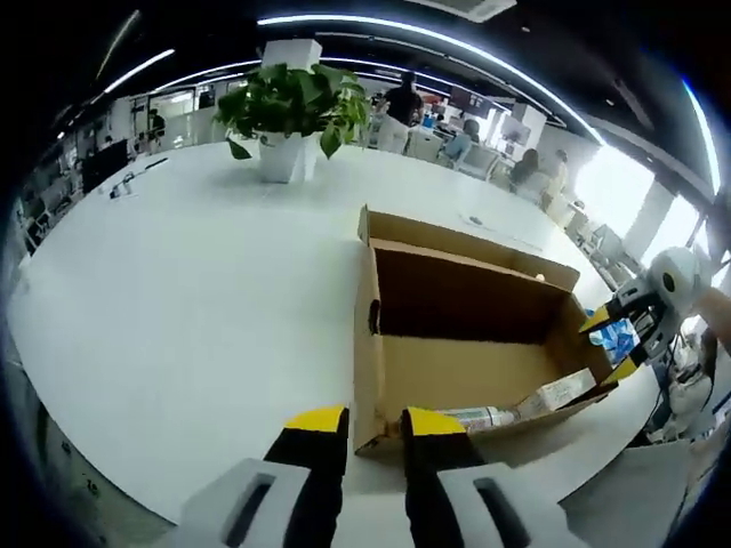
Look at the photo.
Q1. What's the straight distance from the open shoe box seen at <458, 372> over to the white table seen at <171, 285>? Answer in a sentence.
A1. The vector from the open shoe box seen at <458, 372> to the white table seen at <171, 285> has a length of 36.7cm.

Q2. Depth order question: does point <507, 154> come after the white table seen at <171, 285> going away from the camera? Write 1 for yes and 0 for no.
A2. 1

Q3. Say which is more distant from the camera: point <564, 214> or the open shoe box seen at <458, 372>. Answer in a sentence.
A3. Of point <564, 214> and the open shoe box seen at <458, 372>, the more remote from the camera is point <564, 214>.

